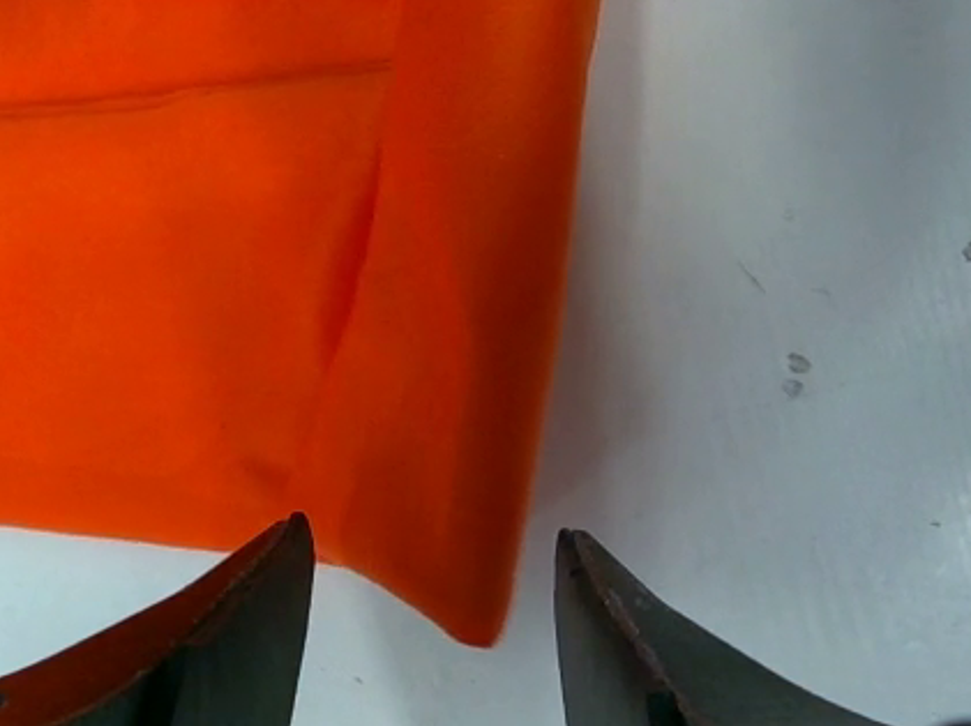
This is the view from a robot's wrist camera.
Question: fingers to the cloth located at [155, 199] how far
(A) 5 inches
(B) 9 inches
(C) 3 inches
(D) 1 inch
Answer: A

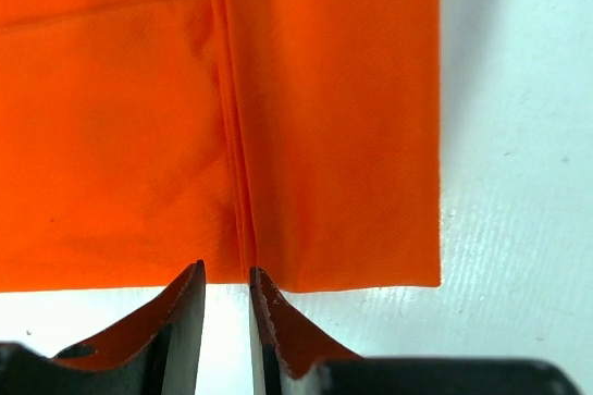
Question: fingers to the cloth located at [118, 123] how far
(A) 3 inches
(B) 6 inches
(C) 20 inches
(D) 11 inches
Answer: A

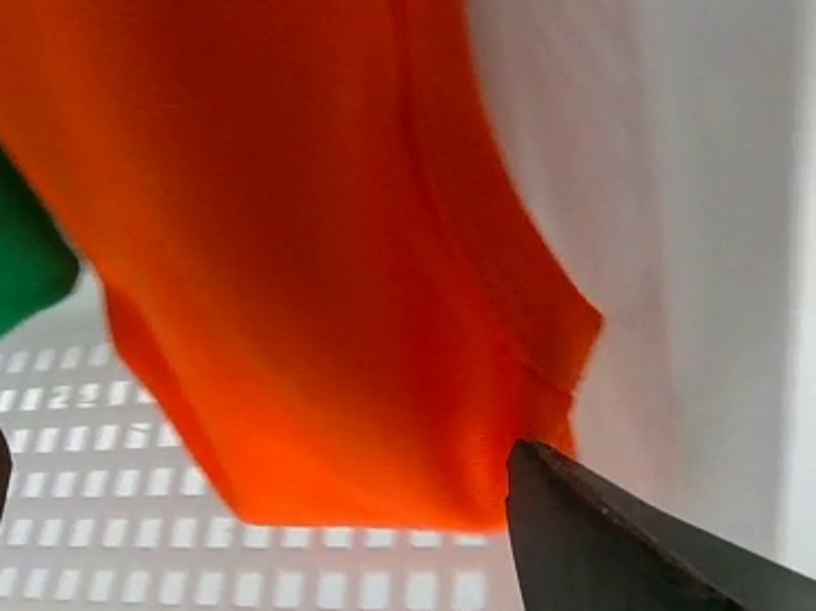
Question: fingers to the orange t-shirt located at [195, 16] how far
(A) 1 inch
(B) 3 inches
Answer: B

